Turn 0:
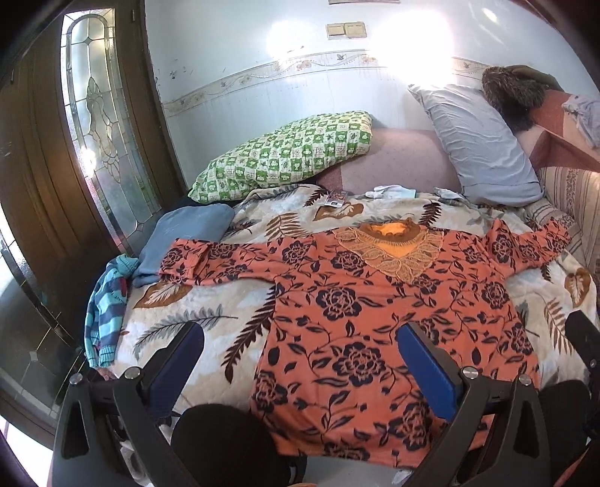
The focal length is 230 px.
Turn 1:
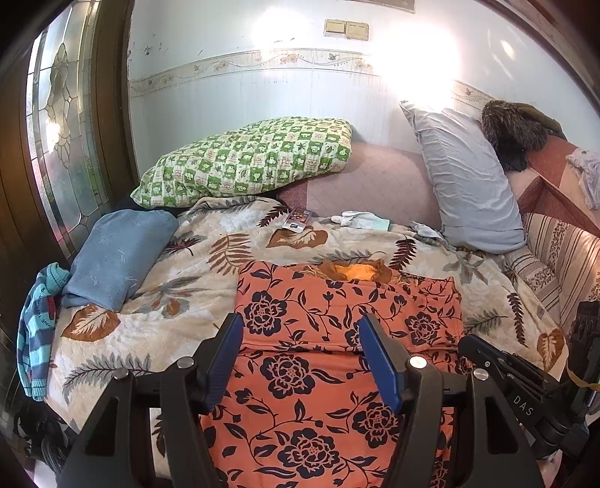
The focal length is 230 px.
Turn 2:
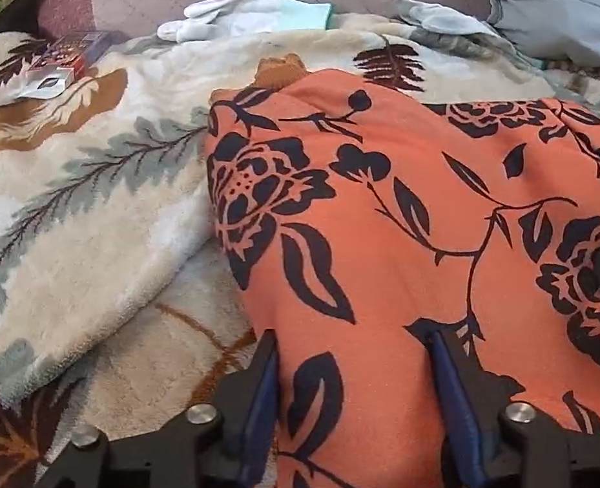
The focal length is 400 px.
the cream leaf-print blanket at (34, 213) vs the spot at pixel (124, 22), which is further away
The spot at pixel (124, 22) is further.
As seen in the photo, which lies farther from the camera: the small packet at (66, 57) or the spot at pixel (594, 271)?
The small packet at (66, 57) is deeper.
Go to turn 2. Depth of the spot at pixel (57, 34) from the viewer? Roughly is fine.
Estimated at 35cm.
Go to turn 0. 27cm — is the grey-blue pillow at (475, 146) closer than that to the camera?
Nope
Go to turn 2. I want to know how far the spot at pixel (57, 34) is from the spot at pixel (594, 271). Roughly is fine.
I'd say 53cm.
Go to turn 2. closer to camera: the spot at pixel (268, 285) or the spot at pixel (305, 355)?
The spot at pixel (305, 355) is closer to the camera.
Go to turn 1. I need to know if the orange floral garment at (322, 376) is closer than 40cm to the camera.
Yep
